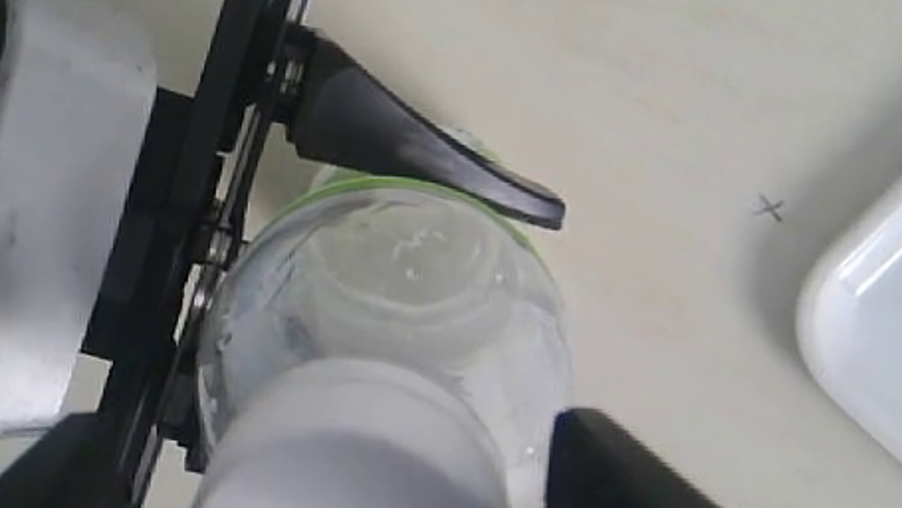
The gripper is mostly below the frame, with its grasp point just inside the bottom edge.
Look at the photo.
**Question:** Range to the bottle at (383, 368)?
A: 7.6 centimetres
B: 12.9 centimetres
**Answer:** B

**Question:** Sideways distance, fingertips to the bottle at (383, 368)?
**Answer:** right by 0.6 centimetres

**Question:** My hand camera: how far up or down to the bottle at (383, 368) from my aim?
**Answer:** up by 0.9 centimetres

